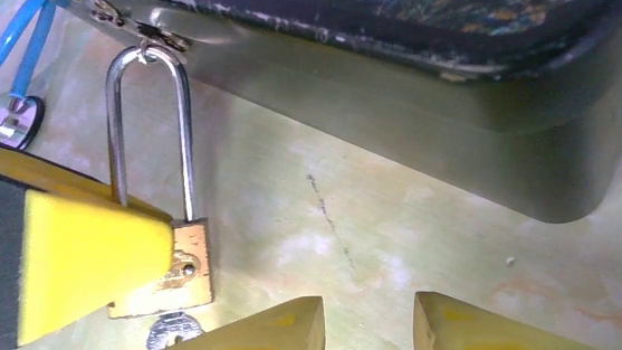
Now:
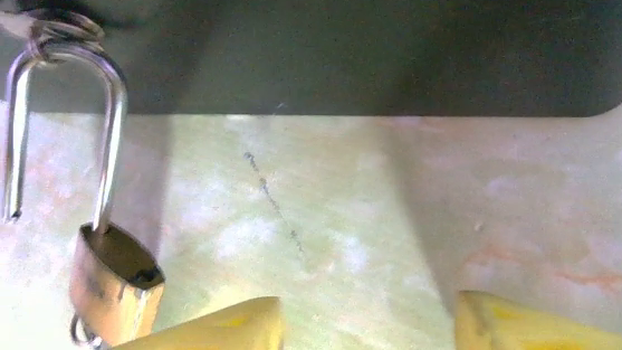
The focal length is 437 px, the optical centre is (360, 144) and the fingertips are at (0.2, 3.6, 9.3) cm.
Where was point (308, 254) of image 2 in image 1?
[358, 269]
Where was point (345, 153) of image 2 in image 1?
[395, 184]
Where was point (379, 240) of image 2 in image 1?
[420, 264]
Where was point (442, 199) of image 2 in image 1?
[479, 234]
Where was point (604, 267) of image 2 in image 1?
[618, 309]
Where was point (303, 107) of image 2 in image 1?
[359, 142]
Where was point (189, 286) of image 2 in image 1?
[251, 288]
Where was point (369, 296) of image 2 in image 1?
[408, 312]
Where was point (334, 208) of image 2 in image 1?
[383, 232]
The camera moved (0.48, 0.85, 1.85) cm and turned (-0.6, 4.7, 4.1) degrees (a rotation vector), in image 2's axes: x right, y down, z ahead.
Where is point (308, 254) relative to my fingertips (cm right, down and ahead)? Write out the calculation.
Same point in image 1: (358, 269)
Lens distortion: small
Without the rotation = (358, 269) rotated by (0.6, -4.7, -4.1) degrees = (331, 266)
Shift in x = 331 - 308 = 23 px
Pixels from centre = 331 - 360 = -29 px
Depth = (focal length * move right - pixels from centre * move ahead) / shift = (437 * 0.48 - (-29) * 1.85) / 23 = (209.76 - (-53.65)) / 23 = 263.41 / 23 = 11.5 cm
Right of the camera = (x - centre x) * depth / focal length = (308 - 360) * 11.5 / 437 = -1.4 cm
Down from the camera = (y - centre y) * depth / focal length = (254 - 144) * 11.5 / 437 = 2.9 cm
Offset = (right, down, depth) - fingertips = (-1.4, 2.9, 11.5) - (0.2, 3.6, 9.3) = (-1.6, -0.7, 2.2) cm
Is that point where the fingertips would close? no
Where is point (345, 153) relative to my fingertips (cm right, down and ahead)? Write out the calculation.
Same point in image 1: (395, 184)
Lens distortion: small
Without the rotation = (395, 184) rotated by (0.6, -4.7, -4.1) degrees = (362, 178)
Shift in y = 178 - 153 = 25 px
Pixels from centre = 178 - 144 = 34 px
Depth = (focal length * move down - pixels from centre * move ahead) / shift = (437 * 0.85 - 34 * 1.85) / 25 = (371.45 - 62.9) / 25 = 308.55 / 25 = 12.3 cm
Right of the camera = (x - centre x) * depth / focal length = (345 - 360) * 12.3 / 437 = -0.4 cm
Down from the camera = (y - centre y) * depth / focal length = (153 - 144) * 12.3 / 437 = 0.3 cm
Offset = (right, down, depth) - fingertips = (-0.4, 0.3, 12.3) - (0.2, 3.6, 9.3) = (-0.6, -3.3, 3.0) cm
Is that point where the fingertips would close? no
